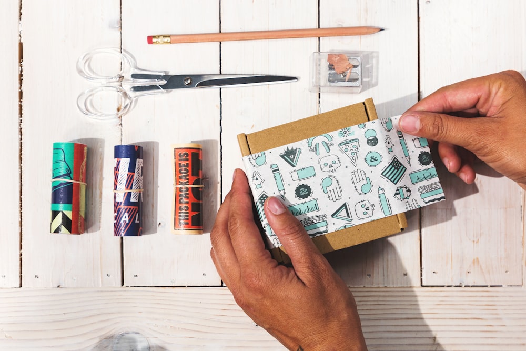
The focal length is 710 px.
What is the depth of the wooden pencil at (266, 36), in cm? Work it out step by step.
Opposite edges: (147, 40), (384, 30)
True size parallel to the image plane ≈ 18.4 cm
Size in the image = sqrt((384 - 147)^2 + (40 - 30)^2) = 237 px
Distance from the camera = focal length * true size / size in the image = 710 * 18.4 / 237 = 55.1 cm
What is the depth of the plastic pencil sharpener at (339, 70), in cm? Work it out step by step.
Opposite edges: (310, 72), (362, 72)
True size parallel to the image plane ≈ 3.9 cm
Size in the image = 362 - 310 = 52 px
Distance from the camera = focal length * true size / size in the image = 710 * 3.9 / 52 = 53.2 cm
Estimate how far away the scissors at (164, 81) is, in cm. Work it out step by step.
Opposite edges: (82, 77), (298, 78)
True size parallel to the image plane ≈ 16.9 cm
Size in the image = sqrt((298 - 82)^2 + (78 - 77)^2) = 216 px
Distance from the camera = focal length * true size / size in the image = 710 * 16.9 / 216 = 55.6 cm
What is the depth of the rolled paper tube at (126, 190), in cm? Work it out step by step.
Opposite edges: (128, 145), (128, 236)
True size parallel to the image plane ≈ 6.9 cm
Size in the image = 236 - 145 = 91 px
Distance from the camera = focal length * true size / size in the image = 710 * 6.9 / 91 = 53.8 cm
